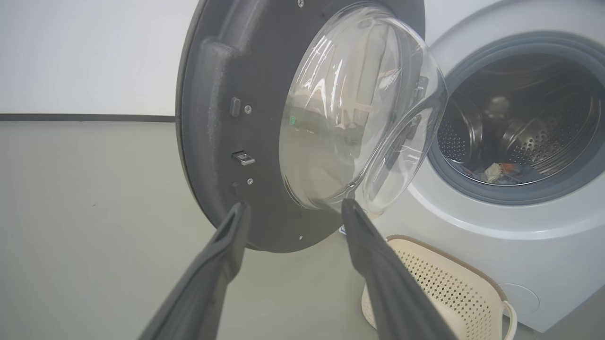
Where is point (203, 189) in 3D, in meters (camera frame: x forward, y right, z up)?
(0.219, -0.094, -0.022)

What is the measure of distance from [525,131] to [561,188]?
0.952ft

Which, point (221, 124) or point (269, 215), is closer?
point (221, 124)

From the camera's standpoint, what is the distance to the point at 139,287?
525 mm

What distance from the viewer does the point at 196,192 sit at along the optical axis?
225 millimetres

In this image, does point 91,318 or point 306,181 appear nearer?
point 306,181

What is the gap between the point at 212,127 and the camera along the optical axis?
0.187m

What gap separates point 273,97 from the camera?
213 millimetres

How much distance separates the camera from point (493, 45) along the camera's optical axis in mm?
391

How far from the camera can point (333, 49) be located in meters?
0.230

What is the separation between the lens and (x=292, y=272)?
60.7 cm

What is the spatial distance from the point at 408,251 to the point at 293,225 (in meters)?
0.412

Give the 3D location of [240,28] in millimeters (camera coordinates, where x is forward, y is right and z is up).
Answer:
(173, -46, 104)

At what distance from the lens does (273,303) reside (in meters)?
0.530

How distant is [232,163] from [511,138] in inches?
31.46

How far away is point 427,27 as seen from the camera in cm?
41.9

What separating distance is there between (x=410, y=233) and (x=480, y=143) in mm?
384

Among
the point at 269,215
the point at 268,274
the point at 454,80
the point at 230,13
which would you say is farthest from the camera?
the point at 268,274

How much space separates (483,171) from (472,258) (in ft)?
0.759

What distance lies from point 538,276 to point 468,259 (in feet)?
0.420

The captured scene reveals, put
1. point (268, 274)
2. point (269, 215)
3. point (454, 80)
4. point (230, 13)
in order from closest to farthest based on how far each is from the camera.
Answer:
1. point (230, 13)
2. point (269, 215)
3. point (454, 80)
4. point (268, 274)

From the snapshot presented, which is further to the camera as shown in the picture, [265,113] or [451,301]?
[451,301]

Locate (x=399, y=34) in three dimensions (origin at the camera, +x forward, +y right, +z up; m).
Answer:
(0.266, 0.113, 0.153)
